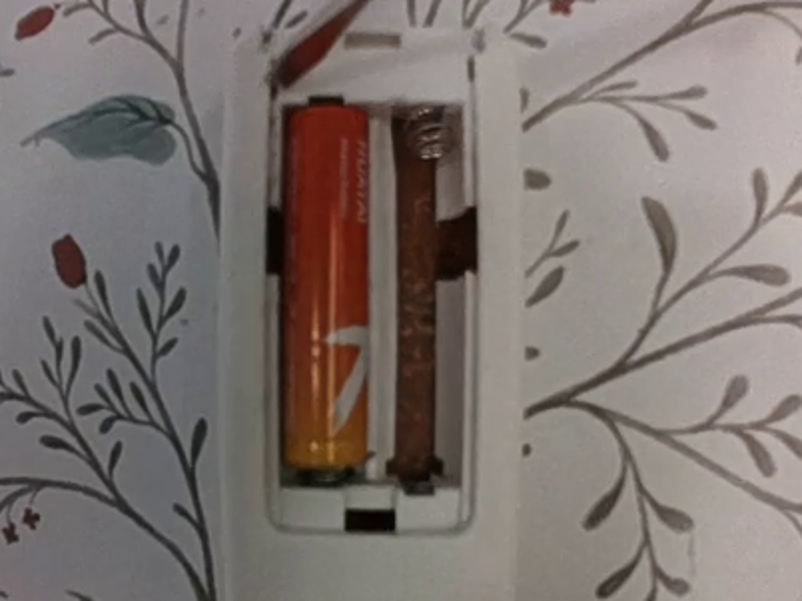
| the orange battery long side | 44 mm |
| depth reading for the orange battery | 76 mm |
